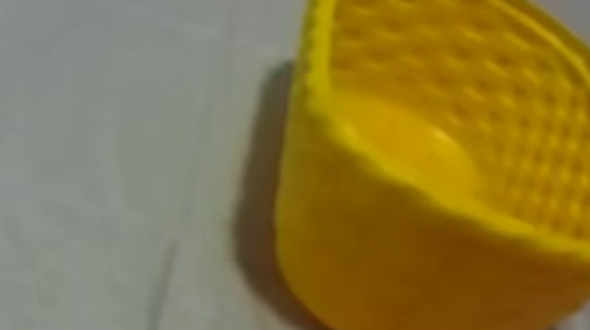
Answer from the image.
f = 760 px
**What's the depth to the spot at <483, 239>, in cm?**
26.6

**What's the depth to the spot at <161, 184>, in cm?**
36.7

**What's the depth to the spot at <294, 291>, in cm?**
33.7

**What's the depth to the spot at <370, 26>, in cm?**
44.7

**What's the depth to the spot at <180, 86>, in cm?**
42.6

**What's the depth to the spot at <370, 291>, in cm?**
30.4

